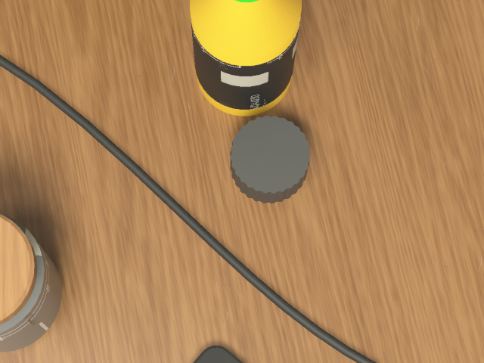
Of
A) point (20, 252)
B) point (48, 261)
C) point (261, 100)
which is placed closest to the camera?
point (20, 252)

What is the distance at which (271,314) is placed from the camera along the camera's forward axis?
2.725ft

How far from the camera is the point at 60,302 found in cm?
82.2

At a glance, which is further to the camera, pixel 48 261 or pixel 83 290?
pixel 83 290

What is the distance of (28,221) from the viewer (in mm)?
843

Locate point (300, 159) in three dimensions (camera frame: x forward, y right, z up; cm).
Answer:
(82.3, 3.6, 1.4)

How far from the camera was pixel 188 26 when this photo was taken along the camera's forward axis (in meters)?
0.874

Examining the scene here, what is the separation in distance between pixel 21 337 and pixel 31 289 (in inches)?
2.42

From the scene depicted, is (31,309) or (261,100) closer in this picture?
(31,309)

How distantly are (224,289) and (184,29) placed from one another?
0.174 m

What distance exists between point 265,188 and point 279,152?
2.5cm

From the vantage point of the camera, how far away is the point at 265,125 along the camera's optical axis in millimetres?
828

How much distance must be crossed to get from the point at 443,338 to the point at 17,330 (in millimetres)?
263

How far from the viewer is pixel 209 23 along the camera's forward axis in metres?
0.736

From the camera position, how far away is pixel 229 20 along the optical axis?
72.6cm

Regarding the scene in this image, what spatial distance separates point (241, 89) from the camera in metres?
0.803

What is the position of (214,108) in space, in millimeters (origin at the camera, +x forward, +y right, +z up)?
(861, -18, 47)
